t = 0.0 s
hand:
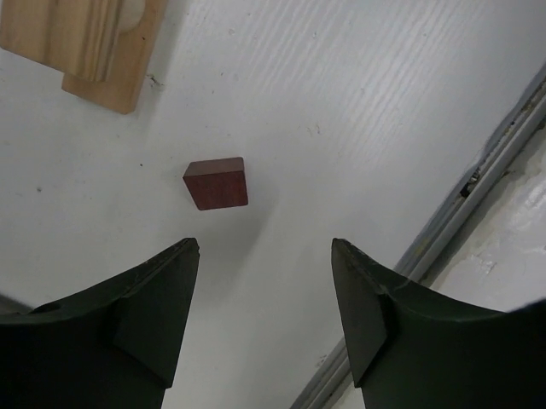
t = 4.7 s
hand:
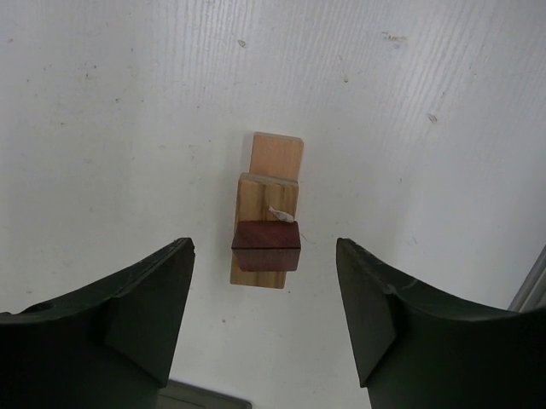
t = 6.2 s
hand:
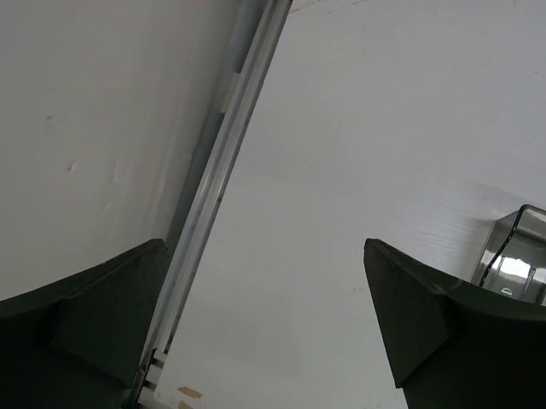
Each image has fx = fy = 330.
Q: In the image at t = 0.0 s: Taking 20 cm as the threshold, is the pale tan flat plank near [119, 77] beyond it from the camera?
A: Nope.
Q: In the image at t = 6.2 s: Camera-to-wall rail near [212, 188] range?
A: 47.0 cm.
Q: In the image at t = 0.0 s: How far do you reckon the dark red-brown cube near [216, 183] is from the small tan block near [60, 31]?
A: 8.9 cm.
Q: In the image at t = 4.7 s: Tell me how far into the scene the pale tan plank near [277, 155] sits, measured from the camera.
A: 19.9 cm.
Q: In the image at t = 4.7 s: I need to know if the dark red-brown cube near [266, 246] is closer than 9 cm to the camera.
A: Nope.
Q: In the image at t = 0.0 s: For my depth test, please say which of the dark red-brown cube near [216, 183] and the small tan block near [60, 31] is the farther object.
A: The dark red-brown cube.
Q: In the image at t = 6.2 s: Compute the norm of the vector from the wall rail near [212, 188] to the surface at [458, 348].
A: 42.3 cm.
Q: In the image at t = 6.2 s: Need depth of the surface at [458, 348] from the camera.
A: 7.1 cm.
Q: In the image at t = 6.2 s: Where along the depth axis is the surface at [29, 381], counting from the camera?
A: 6.8 cm.
